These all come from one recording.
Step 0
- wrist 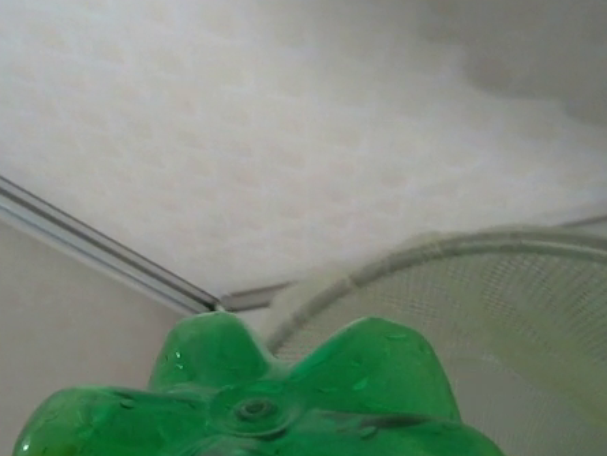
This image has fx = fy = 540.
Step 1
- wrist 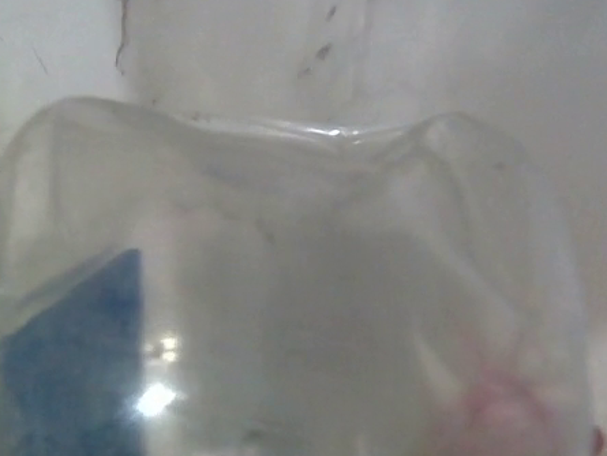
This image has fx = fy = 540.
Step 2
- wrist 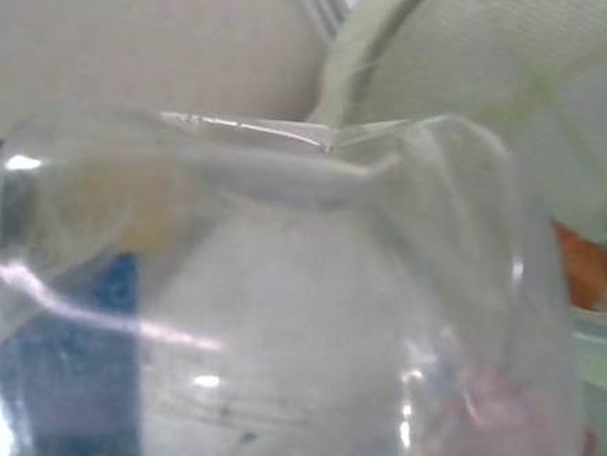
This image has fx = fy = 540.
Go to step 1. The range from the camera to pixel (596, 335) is 0.085m.
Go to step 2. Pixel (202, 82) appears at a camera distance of 0.746m.
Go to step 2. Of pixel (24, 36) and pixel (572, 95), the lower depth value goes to pixel (572, 95).
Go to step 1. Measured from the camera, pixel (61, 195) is 0.094m away.
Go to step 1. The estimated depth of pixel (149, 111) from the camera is 0.094m.
